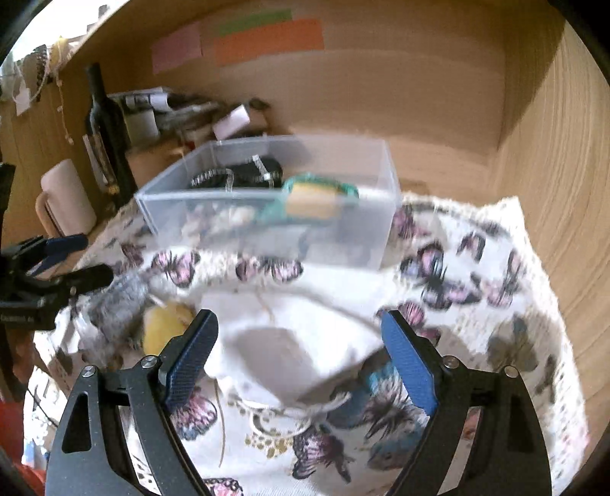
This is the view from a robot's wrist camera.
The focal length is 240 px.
camera depth of the spot at pixel [287, 242] = 203 mm.
camera range to the spot at pixel [272, 155] = 307 mm.
depth margin the spot at pixel [418, 241] over the spot at pixel [427, 372] = 158 mm.
the spot at pixel [233, 148] depth value = 309 mm.
the spot at pixel [324, 276] camera distance = 203 mm.
